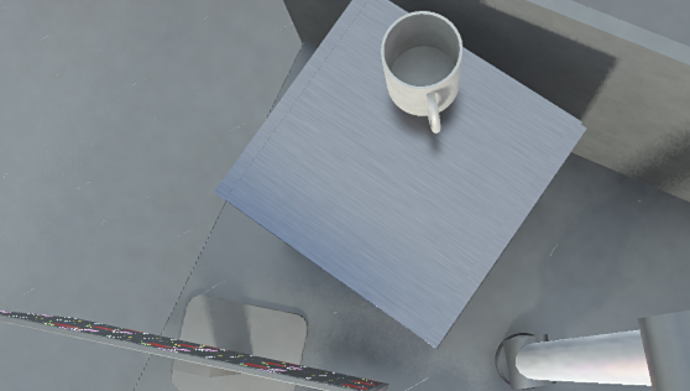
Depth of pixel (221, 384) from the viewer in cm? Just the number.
147
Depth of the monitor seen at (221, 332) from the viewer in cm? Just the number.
148
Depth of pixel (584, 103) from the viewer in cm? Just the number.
123
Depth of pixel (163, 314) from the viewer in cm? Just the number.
223
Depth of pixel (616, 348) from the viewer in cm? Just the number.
84
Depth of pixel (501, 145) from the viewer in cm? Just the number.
102
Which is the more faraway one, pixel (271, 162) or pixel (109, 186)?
pixel (109, 186)
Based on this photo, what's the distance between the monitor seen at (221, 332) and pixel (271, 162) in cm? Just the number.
53
